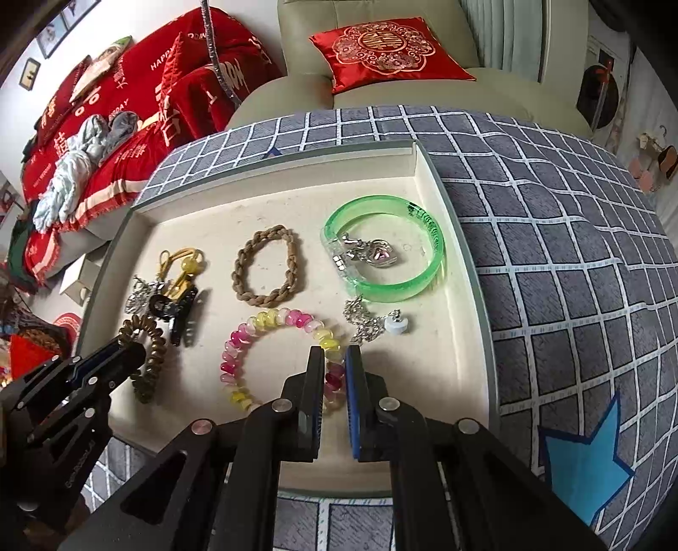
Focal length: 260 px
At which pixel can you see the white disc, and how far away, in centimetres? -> (397, 326), 13.3 centimetres
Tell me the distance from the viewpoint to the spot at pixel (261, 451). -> about 5.6 centimetres
